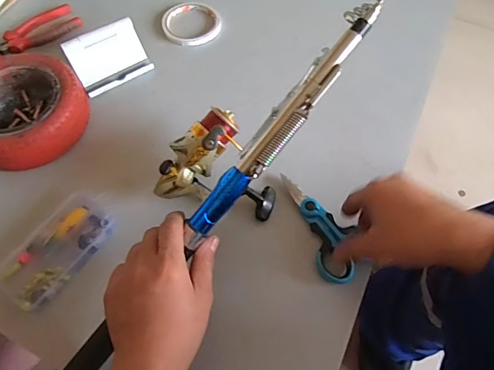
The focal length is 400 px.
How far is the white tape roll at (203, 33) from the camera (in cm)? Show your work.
Edges: (160, 24), (222, 24)
Physical size ≈ 10.0 cm
Apparent size = 222 - 160 = 62 px
Depth = focal length · physical size / apparent size = 400 · 10.0 / 62 = 64.5 cm
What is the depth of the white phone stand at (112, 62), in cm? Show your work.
Edges: (74, 72), (140, 41)
Physical size ≈ 10.2 cm
Apparent size = √((140 - 74)² + (72 - 41)²) = 73 px
Depth = focal length · physical size / apparent size = 400 · 10.2 / 73 = 55.9 cm
